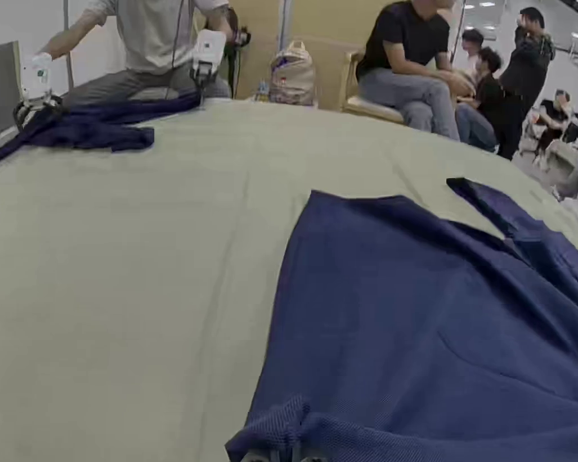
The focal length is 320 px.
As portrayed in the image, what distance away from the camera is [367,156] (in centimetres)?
67.1

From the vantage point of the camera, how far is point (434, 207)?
507mm

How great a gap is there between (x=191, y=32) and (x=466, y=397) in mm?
1492

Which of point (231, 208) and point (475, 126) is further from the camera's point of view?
point (475, 126)

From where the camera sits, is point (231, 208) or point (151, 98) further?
point (151, 98)

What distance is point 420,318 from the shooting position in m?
0.272

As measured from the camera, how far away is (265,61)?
6.118ft

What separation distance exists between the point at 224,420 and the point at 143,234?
25.3cm

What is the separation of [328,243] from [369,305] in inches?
3.81

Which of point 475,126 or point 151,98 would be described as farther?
point 475,126

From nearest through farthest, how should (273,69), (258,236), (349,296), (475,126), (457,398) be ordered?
(457,398), (349,296), (258,236), (273,69), (475,126)

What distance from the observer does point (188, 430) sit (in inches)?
7.03

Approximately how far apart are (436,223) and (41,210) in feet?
1.860

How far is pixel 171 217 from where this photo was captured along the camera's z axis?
1.299ft

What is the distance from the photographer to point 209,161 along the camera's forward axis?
558 millimetres

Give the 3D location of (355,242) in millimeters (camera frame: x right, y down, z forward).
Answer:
(76, 12, 360)

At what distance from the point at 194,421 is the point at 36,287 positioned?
240 mm

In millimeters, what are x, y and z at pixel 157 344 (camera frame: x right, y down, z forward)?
(-108, 90, 235)

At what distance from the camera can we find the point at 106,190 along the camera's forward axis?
456 millimetres

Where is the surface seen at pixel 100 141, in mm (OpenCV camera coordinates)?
(-413, -220, 631)

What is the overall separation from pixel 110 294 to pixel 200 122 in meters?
0.622

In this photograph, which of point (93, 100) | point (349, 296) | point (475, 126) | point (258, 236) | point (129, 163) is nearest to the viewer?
point (349, 296)

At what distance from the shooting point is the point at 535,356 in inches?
9.63
